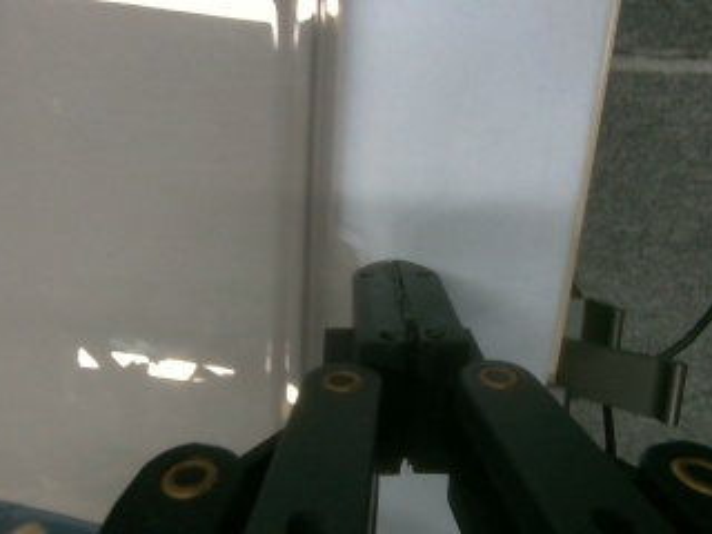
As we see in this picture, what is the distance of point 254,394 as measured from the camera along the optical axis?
0.148 meters

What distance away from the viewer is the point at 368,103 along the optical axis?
124mm

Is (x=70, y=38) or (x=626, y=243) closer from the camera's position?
(x=70, y=38)

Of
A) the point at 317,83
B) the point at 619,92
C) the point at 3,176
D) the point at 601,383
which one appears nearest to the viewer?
the point at 601,383

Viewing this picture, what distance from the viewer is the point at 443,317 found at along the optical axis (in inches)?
3.22

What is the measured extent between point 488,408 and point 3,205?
161 mm

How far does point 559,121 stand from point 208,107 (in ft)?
0.299

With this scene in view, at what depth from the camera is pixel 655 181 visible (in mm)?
729

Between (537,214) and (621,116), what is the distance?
71.4 cm

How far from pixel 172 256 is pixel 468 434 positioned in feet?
0.362

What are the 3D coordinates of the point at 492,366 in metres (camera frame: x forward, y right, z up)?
(0.072, 0.020, -0.015)

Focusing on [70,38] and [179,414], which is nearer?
[70,38]

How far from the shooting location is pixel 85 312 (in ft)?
0.512

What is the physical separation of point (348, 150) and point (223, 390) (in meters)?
0.084

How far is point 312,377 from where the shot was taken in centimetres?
6.9

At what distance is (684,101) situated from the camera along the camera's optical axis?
2.303 feet

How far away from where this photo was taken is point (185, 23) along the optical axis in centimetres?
12.7

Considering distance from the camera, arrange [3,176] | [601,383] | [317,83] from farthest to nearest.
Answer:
1. [3,176]
2. [317,83]
3. [601,383]

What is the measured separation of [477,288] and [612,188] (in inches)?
28.17

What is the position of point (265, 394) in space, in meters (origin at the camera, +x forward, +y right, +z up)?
(0.147, -0.027, -0.039)

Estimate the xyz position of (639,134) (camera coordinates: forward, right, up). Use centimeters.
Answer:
(71.7, 41.8, 19.5)

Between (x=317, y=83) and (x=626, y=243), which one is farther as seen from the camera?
(x=626, y=243)

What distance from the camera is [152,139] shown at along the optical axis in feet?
0.449
